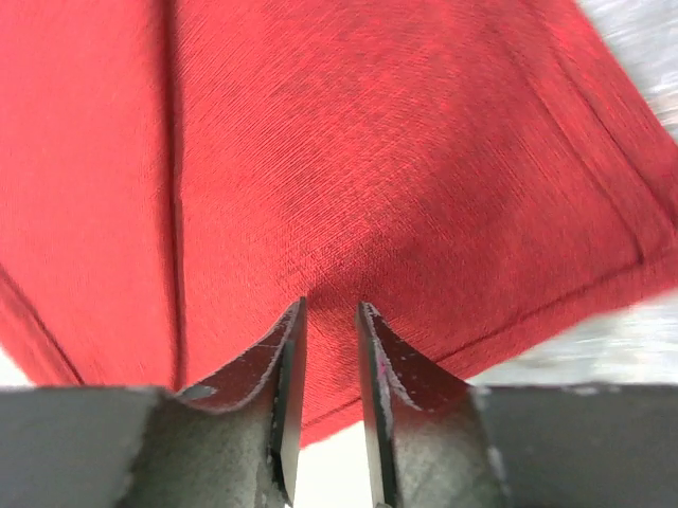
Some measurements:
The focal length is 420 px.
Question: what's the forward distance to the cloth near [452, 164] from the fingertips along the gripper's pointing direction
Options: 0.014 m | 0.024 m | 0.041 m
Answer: 0.024 m

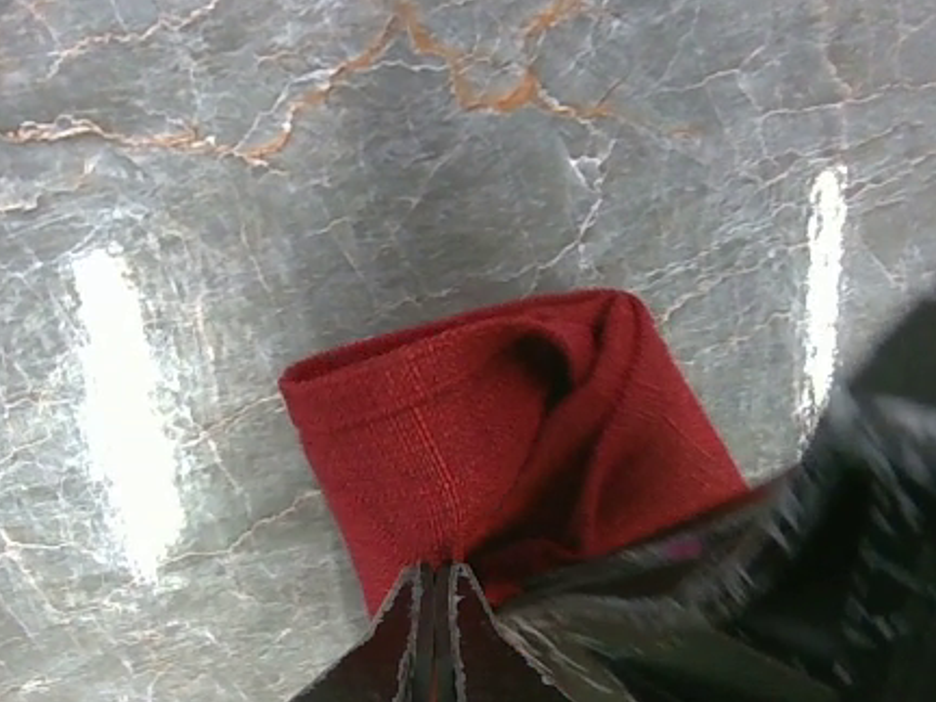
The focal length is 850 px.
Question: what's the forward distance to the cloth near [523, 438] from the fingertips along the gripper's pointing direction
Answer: 0.025 m

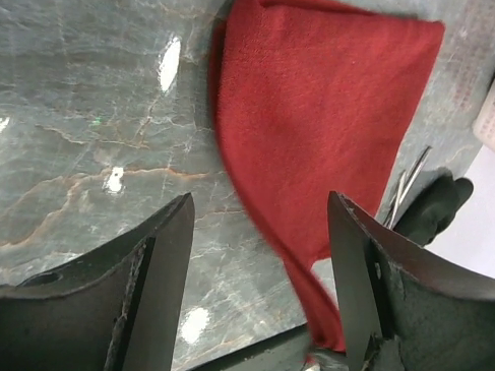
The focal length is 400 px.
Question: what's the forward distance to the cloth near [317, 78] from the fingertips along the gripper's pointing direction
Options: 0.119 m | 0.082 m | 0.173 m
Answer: 0.119 m

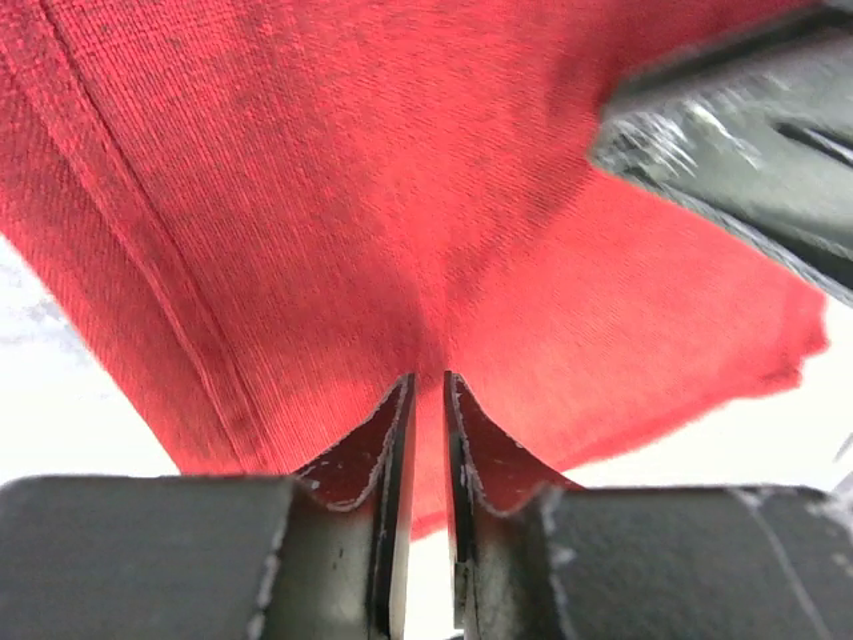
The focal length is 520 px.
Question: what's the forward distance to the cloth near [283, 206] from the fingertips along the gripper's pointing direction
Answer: 0.017 m

